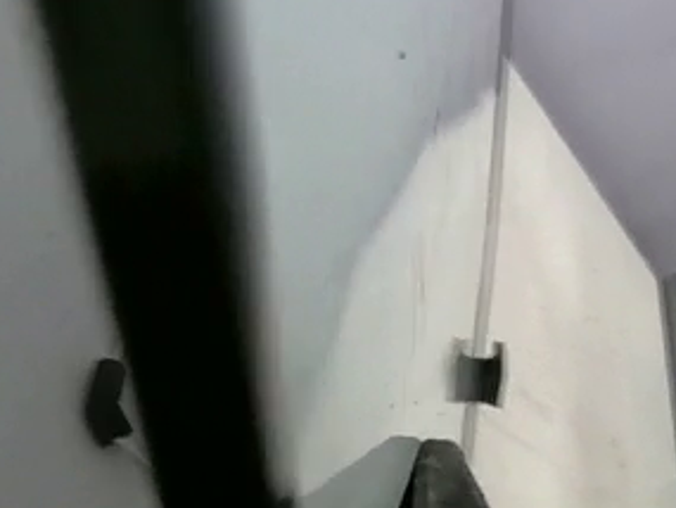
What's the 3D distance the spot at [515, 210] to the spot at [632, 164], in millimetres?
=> 311
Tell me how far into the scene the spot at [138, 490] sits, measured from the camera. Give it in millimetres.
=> 270
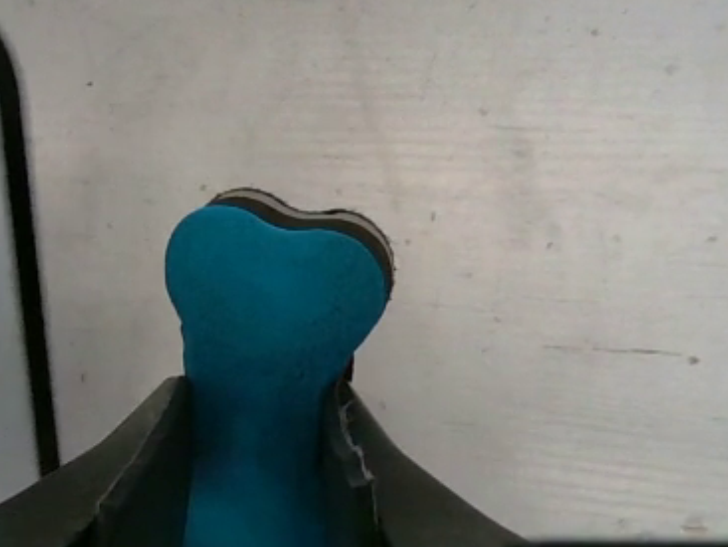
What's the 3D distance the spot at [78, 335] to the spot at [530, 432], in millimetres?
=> 144
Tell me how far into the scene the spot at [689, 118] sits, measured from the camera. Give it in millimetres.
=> 233
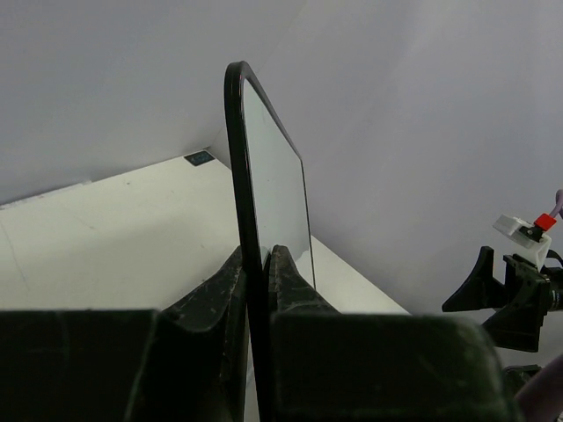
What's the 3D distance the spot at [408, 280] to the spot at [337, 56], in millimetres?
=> 567
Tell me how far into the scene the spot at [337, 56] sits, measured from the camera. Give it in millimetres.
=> 761
